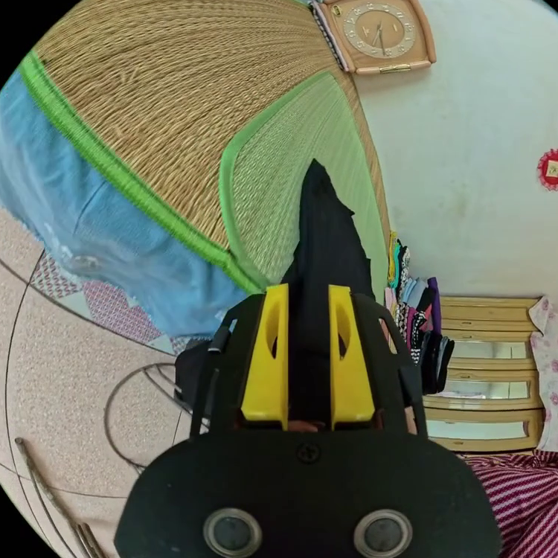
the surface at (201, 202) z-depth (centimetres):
16.8
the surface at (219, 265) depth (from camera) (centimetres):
18.2
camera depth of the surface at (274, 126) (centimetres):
26.0
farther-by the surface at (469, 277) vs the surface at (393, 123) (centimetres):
59.1
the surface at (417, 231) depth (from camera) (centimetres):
127.9
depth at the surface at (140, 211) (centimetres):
13.1
